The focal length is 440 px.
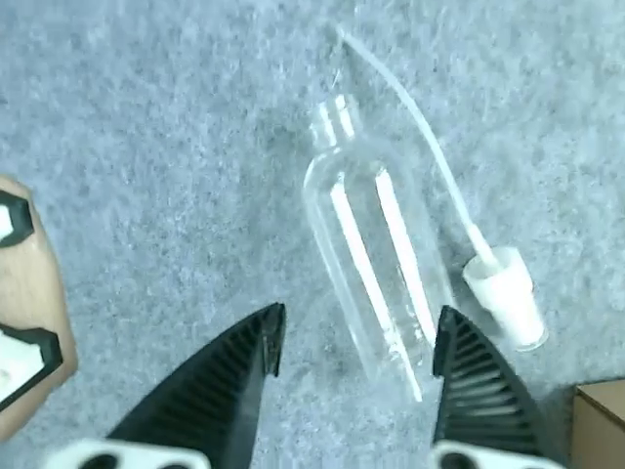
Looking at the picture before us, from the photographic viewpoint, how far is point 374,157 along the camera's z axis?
179mm

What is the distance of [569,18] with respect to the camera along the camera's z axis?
0.574ft

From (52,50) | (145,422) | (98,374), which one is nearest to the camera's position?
(145,422)

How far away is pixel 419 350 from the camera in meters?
0.195

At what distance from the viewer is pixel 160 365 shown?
186 millimetres

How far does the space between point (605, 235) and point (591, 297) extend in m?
0.028

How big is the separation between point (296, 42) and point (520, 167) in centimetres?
10.4

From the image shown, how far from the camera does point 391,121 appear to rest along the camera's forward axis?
0.579 ft

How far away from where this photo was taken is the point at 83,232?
0.573 feet

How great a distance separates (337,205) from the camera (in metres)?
0.181

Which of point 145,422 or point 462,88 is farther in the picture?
point 462,88

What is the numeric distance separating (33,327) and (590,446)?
0.802 ft

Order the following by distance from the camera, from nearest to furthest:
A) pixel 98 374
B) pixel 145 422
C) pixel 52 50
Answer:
1. pixel 145 422
2. pixel 52 50
3. pixel 98 374

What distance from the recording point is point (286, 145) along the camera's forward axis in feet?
0.574

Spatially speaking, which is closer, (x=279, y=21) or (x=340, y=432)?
(x=279, y=21)

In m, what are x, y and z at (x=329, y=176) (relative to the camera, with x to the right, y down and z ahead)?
(0.002, -0.024, 0.179)

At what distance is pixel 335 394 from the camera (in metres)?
0.195

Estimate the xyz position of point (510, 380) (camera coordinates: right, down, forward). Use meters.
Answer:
(0.041, 0.032, 0.097)

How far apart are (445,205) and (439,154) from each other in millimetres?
21

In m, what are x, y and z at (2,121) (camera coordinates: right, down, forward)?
(-0.121, -0.043, 0.165)

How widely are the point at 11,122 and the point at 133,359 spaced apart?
103 mm

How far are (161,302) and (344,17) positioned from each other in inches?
5.28

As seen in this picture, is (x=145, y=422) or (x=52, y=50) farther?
(x=52, y=50)
